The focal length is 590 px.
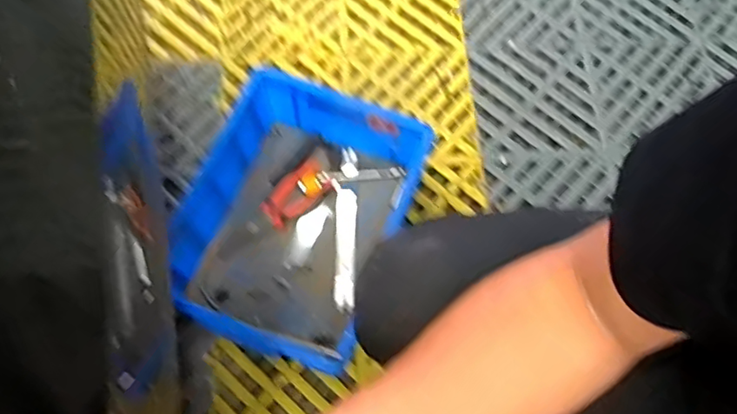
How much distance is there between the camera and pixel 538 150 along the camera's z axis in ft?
2.969

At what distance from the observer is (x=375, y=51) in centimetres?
96.4

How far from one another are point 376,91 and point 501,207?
27.0cm

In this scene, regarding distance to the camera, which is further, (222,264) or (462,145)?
(462,145)

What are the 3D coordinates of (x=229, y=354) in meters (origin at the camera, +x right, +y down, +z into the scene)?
(-0.186, 0.198, 0.789)

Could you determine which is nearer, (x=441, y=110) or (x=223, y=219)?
(x=223, y=219)

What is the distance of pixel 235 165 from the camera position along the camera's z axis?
811 millimetres

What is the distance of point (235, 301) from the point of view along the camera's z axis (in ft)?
2.607

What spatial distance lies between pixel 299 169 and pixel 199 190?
0.512 ft

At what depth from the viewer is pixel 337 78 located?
0.942m

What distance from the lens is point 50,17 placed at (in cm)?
66.9

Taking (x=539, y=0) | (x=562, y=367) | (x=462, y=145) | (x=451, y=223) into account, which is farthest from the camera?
(x=539, y=0)

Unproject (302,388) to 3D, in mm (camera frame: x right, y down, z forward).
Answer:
(-88, 241, 781)

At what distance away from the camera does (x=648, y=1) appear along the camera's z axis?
1.004 metres

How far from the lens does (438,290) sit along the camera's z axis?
479mm

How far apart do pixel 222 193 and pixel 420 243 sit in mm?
408

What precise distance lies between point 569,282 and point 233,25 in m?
0.773

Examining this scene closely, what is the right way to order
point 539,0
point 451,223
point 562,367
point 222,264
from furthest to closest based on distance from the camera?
point 539,0, point 222,264, point 451,223, point 562,367

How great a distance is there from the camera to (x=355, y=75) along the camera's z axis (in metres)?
0.947

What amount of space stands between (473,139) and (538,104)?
127 millimetres

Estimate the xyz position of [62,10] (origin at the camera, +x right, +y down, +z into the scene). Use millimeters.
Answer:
(-350, -224, 672)

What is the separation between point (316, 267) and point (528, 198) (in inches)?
13.13

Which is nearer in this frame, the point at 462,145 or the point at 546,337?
the point at 546,337
